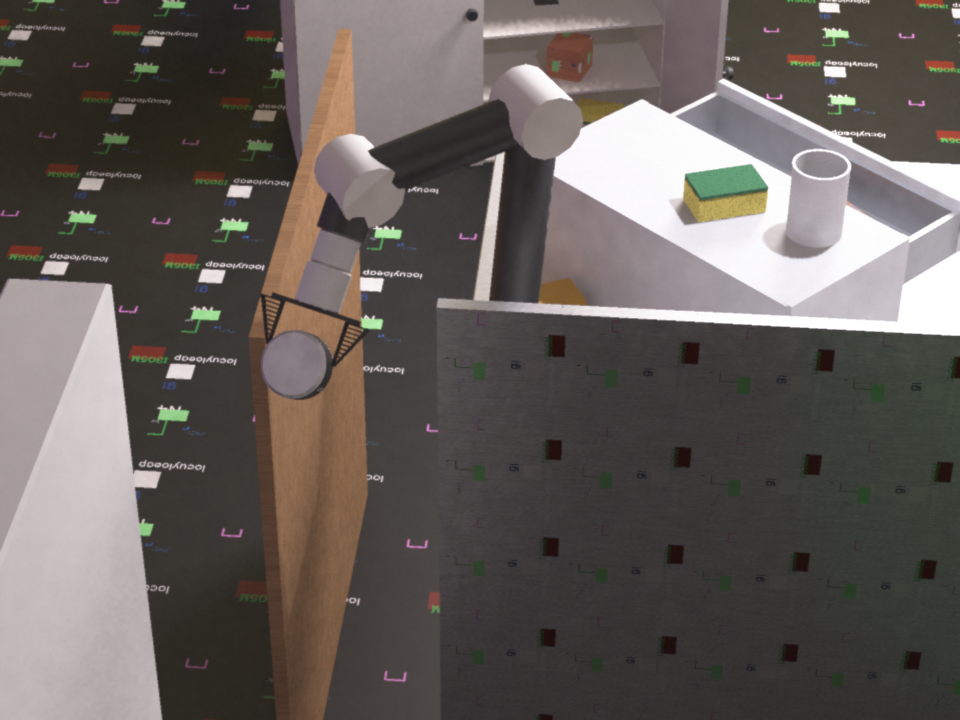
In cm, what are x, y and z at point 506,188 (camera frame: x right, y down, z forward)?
(3.3, -21.2, 271.6)

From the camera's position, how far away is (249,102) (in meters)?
5.12

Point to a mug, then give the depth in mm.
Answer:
(817, 198), 2839 mm

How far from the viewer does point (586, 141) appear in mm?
3099

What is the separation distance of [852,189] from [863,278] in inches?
12.08

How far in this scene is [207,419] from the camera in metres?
4.16

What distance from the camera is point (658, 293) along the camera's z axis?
2958mm

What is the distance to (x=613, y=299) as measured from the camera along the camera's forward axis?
303.8 cm

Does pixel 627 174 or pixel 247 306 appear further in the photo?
pixel 247 306

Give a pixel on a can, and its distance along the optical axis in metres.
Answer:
(296,365), 2.699 metres

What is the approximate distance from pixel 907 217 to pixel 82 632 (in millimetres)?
1421

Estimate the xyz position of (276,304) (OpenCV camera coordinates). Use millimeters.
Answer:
(-252, -69, 2726)

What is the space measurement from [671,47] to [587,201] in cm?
183.0

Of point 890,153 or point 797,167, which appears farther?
point 890,153

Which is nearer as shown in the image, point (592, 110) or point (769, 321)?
point (769, 321)

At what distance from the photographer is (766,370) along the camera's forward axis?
2.71m

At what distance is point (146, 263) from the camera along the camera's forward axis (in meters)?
4.58

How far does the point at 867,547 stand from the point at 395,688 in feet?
3.32

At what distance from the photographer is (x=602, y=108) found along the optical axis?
16.509 feet
